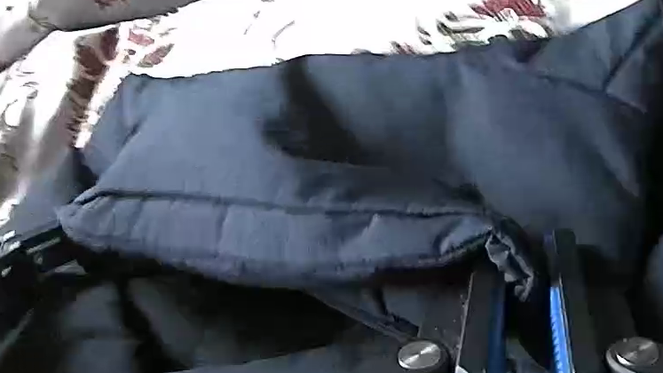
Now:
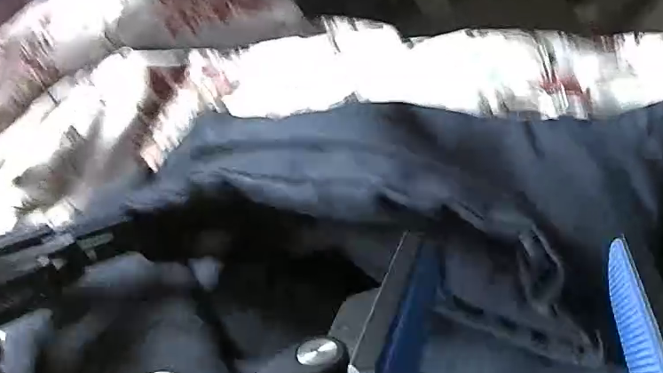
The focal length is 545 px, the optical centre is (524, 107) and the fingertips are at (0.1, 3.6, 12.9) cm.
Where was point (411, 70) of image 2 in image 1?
[342, 9]
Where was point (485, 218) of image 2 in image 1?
[421, 194]
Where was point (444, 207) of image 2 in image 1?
[368, 183]
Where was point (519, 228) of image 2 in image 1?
[467, 203]
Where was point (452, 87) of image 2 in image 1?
[387, 22]
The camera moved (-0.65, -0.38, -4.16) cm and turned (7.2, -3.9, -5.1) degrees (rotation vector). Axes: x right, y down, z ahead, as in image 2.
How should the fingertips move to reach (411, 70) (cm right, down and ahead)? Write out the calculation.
In image 1: (342, 9)
Lens distortion: too large to triangulate
Depth ≈ 37.2 cm
Right of the camera = (x - centre x) × depth / focal length = (411 - 524) × 37.2 / 545 = -7.7 cm
Down from the camera = (y - centre y) × depth / focal length = (70 - 107) × 37.2 / 545 = -2.5 cm
Offset = (right, down, depth) - fingertips = (-7.7, -2.5, 37.2) - (0.1, 3.6, 12.9) = (-7.8, -6.1, 24.3) cm
Is that point where the fingertips would close? no
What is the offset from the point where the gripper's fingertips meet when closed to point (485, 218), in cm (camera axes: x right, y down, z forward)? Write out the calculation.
In image 1: (421, 194)
Lens distortion: small
With the camera's turn undone = (421, 194) rotated by (-7.2, 3.9, 5.1) degrees = (446, 256)
Parallax in x = 446 - 485 = -39 px
Pixels from centre = 446 - 524 = -78 px
Depth = (focal length × move right - pixels from centre × move ahead) / parallax = (545 × (-0.65) - (-78) × (-4.16)) / (-39) = (-354.25 - 324.48) / (-39) = -678.73 / (-39) = 17.4 cm
Right of the camera = (x - centre x) × depth / focal length = (485 - 524) × 17.4 / 545 = -1.2 cm
Down from the camera = (y - centre y) × depth / focal length = (218 - 107) × 17.4 / 545 = 3.5 cm
Offset = (right, down, depth) - fingertips = (-1.2, 3.5, 17.4) - (0.1, 3.6, 12.9) = (-1.3, -0.1, 4.5) cm
Is that point where the fingertips would close? no
